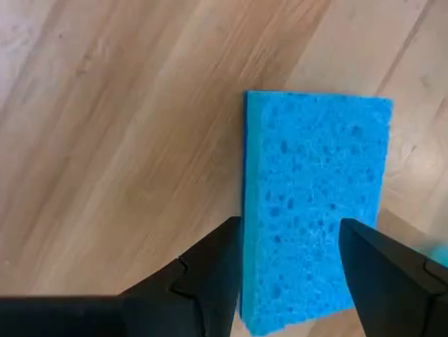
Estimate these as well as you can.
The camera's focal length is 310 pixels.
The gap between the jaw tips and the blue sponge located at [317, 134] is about 36 millimeters.
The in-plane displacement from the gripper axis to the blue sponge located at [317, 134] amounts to 9 millimeters right and 30 millimeters up.
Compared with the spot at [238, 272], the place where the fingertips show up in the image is higher.
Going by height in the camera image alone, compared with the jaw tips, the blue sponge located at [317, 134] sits higher.
